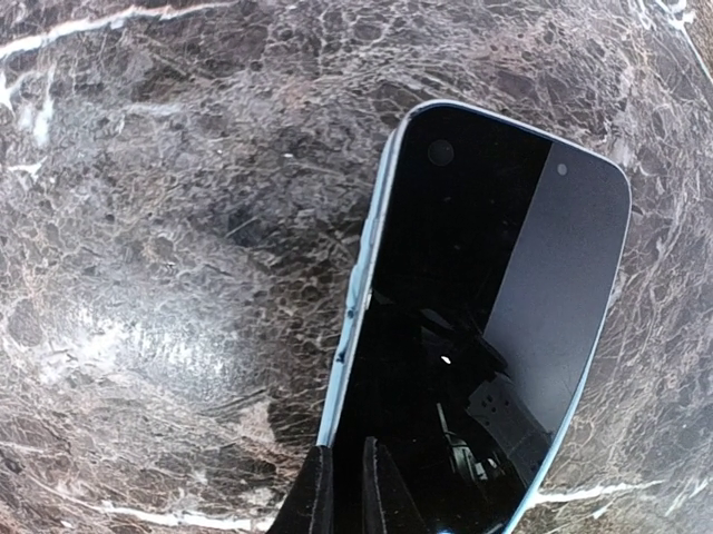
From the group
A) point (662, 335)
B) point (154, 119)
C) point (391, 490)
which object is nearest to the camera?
point (391, 490)

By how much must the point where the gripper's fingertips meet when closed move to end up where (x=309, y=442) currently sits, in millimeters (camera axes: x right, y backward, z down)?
(-12, -13, 1)

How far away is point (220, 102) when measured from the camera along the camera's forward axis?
93mm

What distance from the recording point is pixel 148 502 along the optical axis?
0.344ft

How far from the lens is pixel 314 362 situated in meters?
0.104

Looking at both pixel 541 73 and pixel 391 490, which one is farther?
pixel 541 73

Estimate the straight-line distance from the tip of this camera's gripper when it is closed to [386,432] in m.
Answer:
0.014

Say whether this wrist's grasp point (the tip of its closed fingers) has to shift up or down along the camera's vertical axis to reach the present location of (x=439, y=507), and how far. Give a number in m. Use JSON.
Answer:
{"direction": "down", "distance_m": 0.019}

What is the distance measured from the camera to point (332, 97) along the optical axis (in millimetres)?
96

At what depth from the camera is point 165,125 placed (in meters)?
0.093

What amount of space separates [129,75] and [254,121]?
4.3 cm

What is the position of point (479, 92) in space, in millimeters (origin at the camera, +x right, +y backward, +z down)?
(39, -99, -51)

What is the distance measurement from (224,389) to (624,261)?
13.9 cm

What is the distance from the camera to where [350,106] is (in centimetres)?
9.7

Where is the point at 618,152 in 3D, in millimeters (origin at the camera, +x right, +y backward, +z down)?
(95, -106, -40)

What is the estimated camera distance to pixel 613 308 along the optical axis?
0.112m

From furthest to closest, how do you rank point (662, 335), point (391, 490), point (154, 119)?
point (662, 335)
point (154, 119)
point (391, 490)

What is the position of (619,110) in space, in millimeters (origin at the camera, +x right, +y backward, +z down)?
(98, -104, -56)

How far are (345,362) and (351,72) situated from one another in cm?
7.6

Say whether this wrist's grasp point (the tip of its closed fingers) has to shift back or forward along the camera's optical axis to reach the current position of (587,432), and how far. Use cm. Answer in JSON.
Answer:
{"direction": "forward", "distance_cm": 2.4}

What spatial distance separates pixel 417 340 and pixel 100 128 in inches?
4.18

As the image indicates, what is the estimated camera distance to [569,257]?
8.5cm

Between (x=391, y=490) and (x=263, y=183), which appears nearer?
(x=391, y=490)

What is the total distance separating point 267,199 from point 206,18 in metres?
0.059

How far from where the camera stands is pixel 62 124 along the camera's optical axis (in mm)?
89

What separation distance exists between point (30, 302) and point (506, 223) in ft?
0.466
